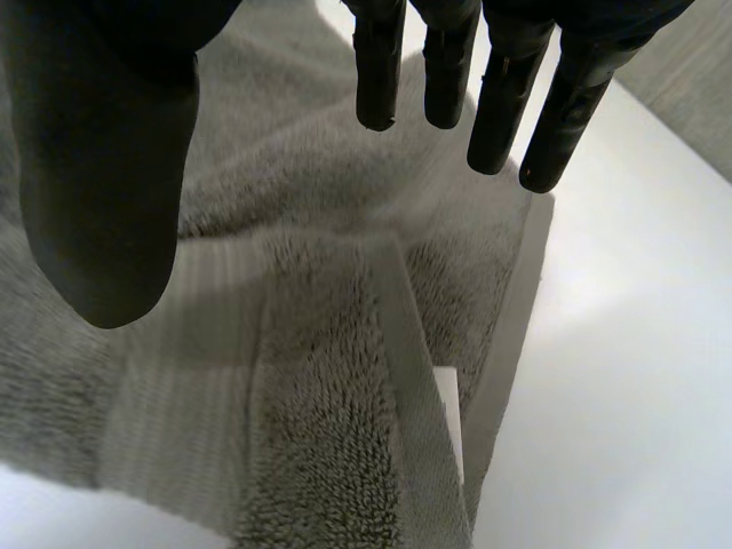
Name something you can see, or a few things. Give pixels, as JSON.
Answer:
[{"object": "towel", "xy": [321, 379]}, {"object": "small white label", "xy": [448, 400]}]

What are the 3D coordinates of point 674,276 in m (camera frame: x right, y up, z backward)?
(0.241, -0.004, -0.345)

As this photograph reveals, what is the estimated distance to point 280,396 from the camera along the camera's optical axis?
6.35 inches

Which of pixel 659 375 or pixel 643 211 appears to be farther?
pixel 643 211

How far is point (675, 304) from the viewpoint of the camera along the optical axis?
0.324m

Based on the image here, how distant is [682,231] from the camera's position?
15.37 inches

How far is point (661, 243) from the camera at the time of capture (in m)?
0.368

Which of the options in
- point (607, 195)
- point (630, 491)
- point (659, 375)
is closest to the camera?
point (630, 491)

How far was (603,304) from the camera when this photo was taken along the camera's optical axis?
297mm

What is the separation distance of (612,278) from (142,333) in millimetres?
299

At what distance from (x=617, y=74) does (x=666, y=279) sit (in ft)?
1.109

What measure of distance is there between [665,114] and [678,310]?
317 mm

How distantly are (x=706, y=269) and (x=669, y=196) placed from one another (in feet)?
0.294

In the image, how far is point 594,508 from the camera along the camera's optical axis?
8.00 inches

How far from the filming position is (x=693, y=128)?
50.2 cm

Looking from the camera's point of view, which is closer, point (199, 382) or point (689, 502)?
point (199, 382)

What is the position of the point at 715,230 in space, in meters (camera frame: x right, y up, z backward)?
(0.326, 0.037, -0.412)

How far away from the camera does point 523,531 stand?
18.6cm
